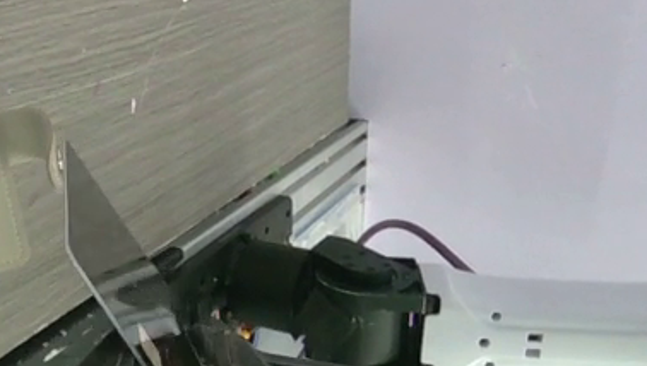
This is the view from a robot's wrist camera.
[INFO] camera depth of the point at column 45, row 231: 358 mm
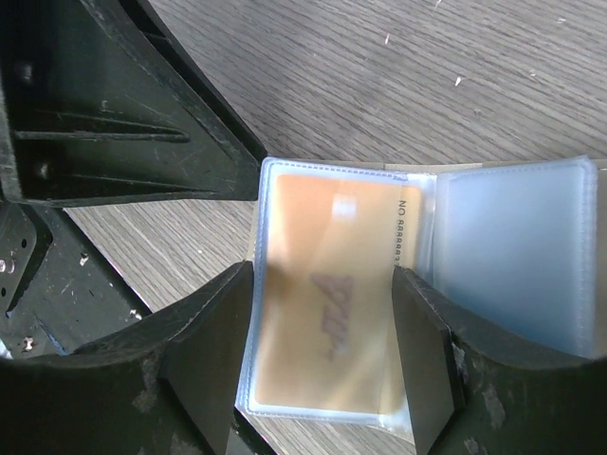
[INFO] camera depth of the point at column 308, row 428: 175 mm
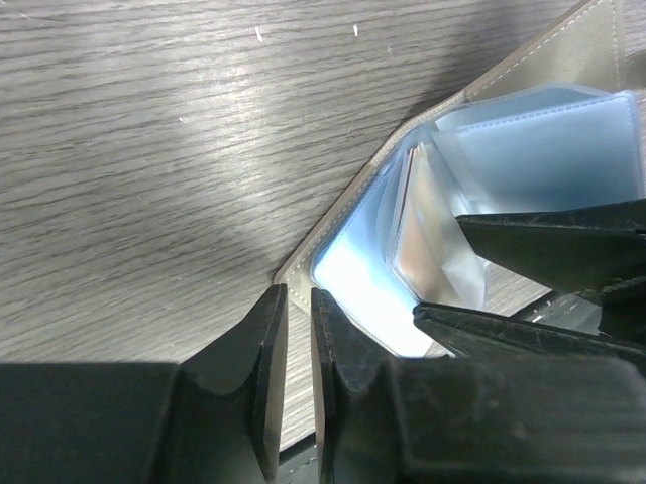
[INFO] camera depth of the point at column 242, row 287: 153 mm
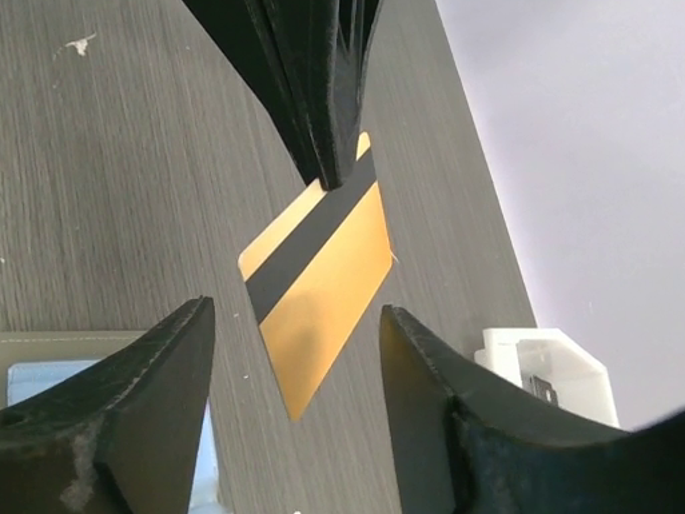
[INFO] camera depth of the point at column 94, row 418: 71 mm
